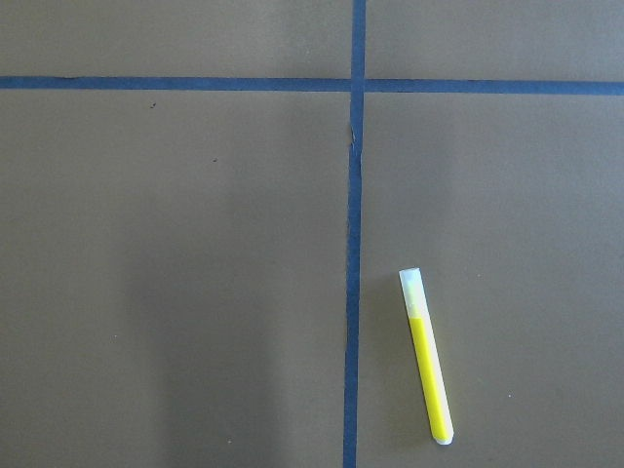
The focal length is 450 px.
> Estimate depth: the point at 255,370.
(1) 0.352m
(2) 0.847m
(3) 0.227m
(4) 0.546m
1
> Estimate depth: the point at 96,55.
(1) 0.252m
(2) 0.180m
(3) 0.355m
3
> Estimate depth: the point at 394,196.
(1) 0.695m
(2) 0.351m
2
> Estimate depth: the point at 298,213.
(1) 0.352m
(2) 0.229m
1
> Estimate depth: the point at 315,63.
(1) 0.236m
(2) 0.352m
2
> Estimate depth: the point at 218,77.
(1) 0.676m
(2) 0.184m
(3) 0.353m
3
